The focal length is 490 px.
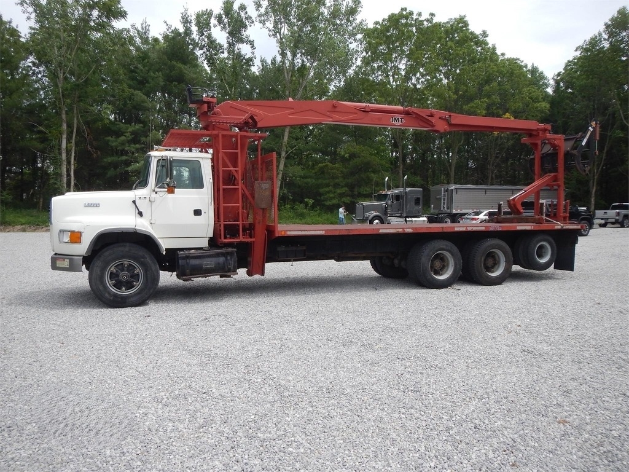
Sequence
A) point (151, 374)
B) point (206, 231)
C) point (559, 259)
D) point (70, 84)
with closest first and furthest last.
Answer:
point (151, 374)
point (206, 231)
point (559, 259)
point (70, 84)

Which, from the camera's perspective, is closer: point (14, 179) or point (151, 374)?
point (151, 374)

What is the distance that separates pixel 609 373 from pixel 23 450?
5236mm

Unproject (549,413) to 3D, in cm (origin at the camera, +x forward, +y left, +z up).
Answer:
(396, -192, -145)

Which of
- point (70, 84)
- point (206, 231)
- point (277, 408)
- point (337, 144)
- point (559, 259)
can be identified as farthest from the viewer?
point (337, 144)

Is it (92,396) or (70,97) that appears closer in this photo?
(92,396)

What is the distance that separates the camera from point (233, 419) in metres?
3.81

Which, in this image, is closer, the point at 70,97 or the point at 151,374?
the point at 151,374

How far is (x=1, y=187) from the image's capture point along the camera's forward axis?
3788 cm

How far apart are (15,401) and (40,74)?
116 ft

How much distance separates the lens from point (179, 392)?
4.35m

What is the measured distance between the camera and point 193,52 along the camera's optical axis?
3566cm

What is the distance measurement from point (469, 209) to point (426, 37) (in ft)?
40.0

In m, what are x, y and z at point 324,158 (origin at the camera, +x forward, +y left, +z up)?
(39.44, -0.82, 6.27)

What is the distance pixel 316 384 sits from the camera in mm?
4539

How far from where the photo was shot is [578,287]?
9.95 meters

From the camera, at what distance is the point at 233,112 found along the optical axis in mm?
9094

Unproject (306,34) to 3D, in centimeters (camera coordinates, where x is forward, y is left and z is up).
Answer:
(3044, 48, 1266)

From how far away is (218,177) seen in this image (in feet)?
27.9

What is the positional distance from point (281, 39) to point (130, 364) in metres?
29.5

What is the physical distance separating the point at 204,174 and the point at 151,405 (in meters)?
5.09

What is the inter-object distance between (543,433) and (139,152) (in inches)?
1312

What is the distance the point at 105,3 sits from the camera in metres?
27.6
